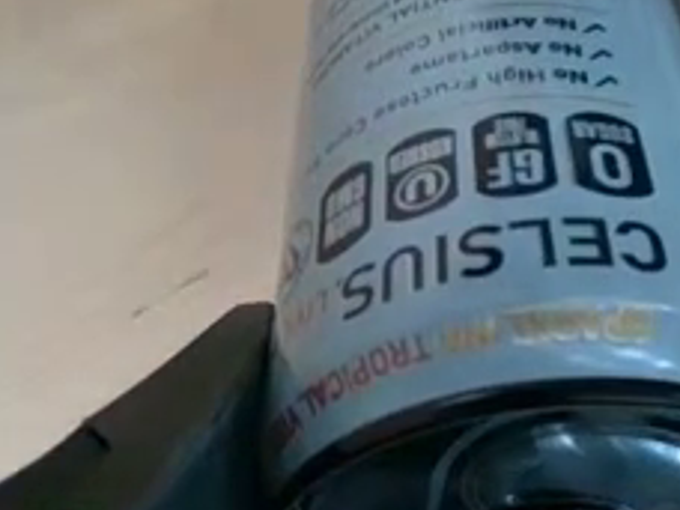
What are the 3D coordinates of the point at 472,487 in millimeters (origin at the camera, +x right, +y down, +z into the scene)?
(12, 20, 86)

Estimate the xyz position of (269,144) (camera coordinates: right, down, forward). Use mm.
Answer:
(-18, -29, 258)

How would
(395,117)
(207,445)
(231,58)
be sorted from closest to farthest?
(207,445), (395,117), (231,58)

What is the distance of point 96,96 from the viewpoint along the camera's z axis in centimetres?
22.9

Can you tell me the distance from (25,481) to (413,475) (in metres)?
0.032

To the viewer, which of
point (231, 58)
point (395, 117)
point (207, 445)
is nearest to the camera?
point (207, 445)

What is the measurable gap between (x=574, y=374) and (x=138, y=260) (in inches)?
7.31

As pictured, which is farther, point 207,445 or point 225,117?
point 225,117

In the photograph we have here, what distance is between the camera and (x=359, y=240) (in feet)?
0.307

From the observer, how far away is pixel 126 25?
22.7 cm

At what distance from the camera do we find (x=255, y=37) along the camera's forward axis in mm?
244

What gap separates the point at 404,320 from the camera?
0.085 metres

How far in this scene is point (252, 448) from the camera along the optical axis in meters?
0.088

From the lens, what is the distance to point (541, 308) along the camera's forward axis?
8.0 cm

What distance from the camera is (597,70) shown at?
0.327ft

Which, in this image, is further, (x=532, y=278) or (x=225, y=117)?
(x=225, y=117)

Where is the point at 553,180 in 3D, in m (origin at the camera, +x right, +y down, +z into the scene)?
(0.020, -0.007, 0.089)

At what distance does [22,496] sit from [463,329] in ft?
0.116

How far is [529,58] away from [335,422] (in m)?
0.044

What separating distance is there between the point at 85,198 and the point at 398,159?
0.154 meters

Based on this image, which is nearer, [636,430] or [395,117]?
[636,430]

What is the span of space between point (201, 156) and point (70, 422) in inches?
2.93

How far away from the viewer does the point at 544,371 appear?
3.04 inches
